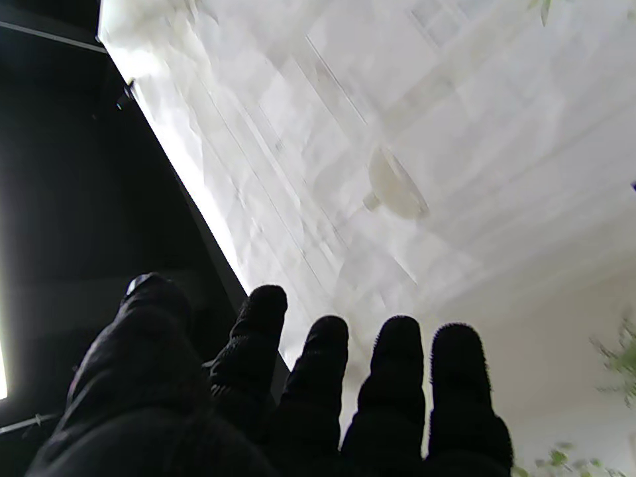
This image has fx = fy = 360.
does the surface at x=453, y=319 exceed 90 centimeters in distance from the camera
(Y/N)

N

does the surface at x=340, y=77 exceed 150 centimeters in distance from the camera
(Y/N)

N

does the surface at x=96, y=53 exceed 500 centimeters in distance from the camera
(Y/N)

N

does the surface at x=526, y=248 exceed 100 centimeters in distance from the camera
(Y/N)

N

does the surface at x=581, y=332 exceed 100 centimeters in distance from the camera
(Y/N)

N

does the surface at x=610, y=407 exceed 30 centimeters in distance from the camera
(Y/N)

Y

